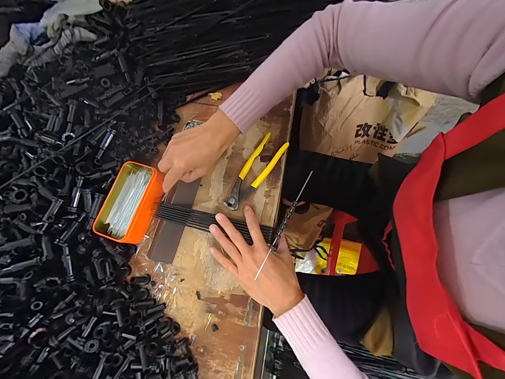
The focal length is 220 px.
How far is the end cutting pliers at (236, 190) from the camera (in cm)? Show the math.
Edges: (285, 142), (236, 210)
Real span parallel to the image plane: about 16.1 cm
Span in pixels = sqrt((285 - 236)^2 + (210 - 142)^2) = 84 px
Depth = focal length * real span / span in pixels = 220 * 16.1 / 84 = 42.2 cm
